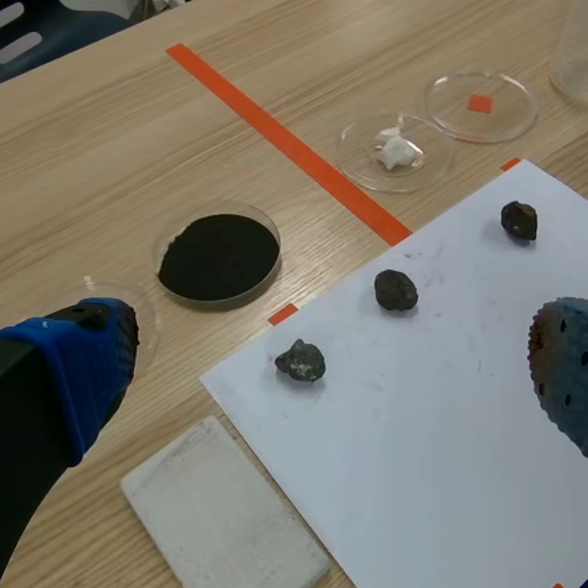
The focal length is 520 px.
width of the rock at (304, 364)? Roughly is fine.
About 24 millimetres.
